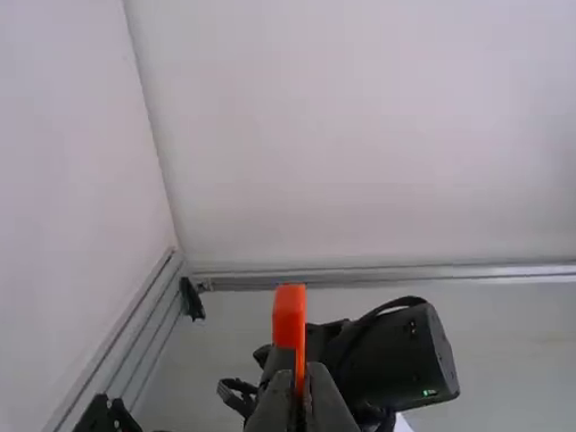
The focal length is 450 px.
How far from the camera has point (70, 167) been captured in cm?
64.6

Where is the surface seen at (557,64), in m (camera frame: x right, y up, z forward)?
(0.495, 0.279, 0.805)

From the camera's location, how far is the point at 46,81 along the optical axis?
604 millimetres

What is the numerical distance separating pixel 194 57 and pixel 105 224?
1.213 ft

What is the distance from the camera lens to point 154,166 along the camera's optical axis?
935mm

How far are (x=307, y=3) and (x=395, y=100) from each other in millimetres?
240

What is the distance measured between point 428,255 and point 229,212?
458 millimetres

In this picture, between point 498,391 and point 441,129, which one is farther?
point 441,129

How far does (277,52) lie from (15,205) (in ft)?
1.737

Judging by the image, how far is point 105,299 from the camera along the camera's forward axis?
714 mm

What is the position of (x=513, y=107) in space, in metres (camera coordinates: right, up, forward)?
(0.434, 0.209, 0.843)

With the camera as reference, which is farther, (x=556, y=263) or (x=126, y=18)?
(x=556, y=263)

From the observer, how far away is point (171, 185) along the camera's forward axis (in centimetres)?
98.4

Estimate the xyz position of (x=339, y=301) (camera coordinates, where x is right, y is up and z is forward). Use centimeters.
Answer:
(11.6, -19.3, 98.8)

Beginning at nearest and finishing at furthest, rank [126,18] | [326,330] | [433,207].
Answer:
[326,330], [126,18], [433,207]

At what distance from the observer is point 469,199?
93.0cm

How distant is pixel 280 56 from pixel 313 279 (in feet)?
1.563

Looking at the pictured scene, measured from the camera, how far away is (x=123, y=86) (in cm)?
82.3

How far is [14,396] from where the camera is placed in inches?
20.10

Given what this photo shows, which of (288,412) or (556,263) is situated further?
(556,263)

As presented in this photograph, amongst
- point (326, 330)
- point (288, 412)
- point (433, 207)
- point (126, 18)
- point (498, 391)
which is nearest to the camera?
point (288, 412)

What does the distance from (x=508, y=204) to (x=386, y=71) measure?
384 mm

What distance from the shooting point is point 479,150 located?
0.885 meters
